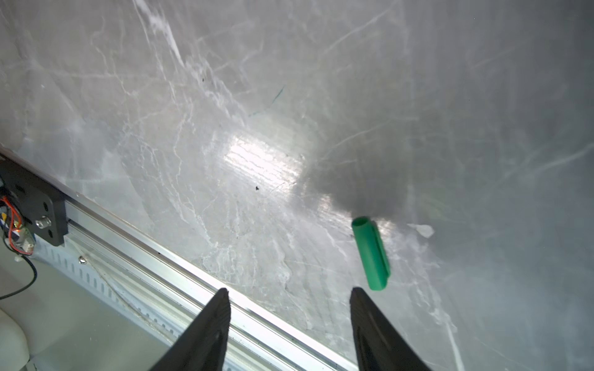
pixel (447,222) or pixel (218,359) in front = pixel (218,359)
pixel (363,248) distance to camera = 0.120 m
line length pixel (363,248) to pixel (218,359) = 0.086 m
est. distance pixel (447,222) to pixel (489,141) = 0.042 m
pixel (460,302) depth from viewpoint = 0.125 m
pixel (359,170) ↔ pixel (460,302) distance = 0.098 m
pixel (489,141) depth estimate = 0.096 m
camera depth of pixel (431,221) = 0.115 m
